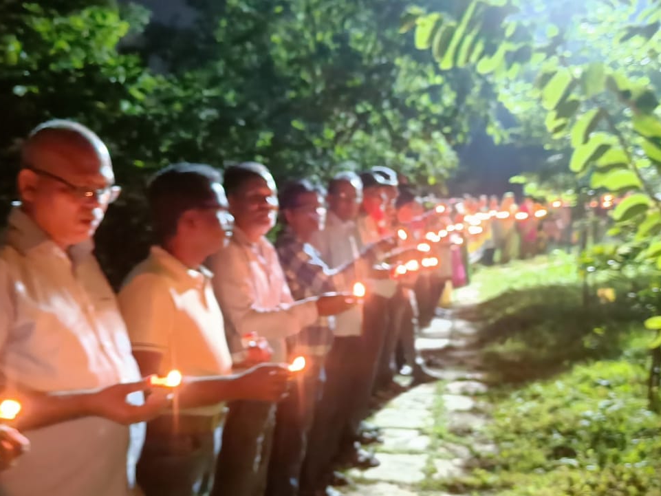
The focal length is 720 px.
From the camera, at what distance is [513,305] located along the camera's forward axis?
11.2 m

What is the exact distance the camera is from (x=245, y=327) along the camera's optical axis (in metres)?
3.39

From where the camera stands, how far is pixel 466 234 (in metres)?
12.4

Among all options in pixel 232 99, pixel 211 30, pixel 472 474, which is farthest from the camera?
pixel 211 30

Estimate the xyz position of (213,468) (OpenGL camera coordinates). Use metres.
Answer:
(-0.47, -0.89, -2.91)

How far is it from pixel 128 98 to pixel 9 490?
102 inches

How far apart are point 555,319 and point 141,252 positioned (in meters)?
7.16

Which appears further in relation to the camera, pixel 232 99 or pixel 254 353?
pixel 232 99

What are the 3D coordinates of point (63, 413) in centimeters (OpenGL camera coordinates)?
(-75, -46, -203)

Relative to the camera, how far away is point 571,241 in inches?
665

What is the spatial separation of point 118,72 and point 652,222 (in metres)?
3.17

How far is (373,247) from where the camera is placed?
17.3 ft

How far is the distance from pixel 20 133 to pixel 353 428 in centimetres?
323

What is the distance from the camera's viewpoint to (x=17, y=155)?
3.44 m

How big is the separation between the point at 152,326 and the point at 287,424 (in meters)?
1.77

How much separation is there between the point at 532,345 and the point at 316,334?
5337 millimetres

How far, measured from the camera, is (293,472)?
422 cm

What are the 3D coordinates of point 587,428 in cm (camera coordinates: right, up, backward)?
(206, -145, -578)

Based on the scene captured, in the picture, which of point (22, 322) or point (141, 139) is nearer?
point (22, 322)

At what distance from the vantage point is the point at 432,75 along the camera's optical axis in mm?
7695

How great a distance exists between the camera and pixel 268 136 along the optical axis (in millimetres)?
5209

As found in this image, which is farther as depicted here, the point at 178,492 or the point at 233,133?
the point at 233,133

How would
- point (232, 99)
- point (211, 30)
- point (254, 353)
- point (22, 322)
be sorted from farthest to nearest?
point (211, 30)
point (232, 99)
point (254, 353)
point (22, 322)
